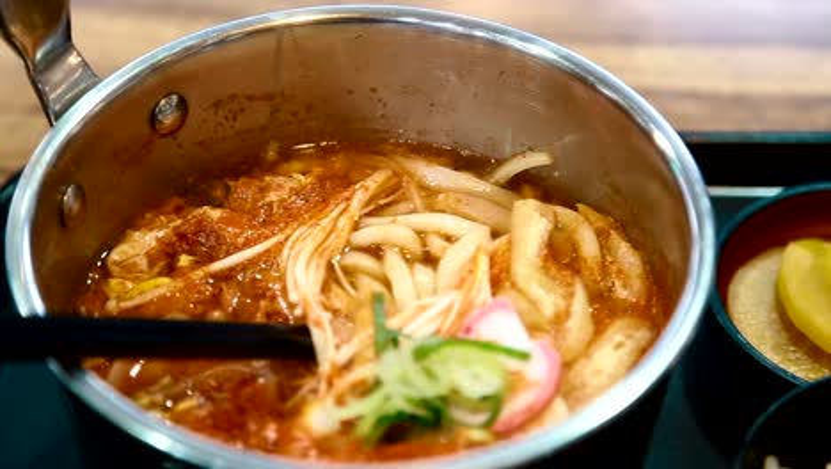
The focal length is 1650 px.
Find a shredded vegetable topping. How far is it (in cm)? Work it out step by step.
Position in the image: (430, 382)
Opposite edges: (340, 409), (530, 356)
Span in pixels = sqrt((530 - 340)^2 + (409 - 356)^2) = 197 px
Physical span ≈ 4.7 cm
Depth = focal length * physical span / span in pixels = 1650 * 4.7 / 197 = 39.4 cm
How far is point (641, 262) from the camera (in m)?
0.466
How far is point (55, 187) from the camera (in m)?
0.430
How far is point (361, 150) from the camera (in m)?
0.512
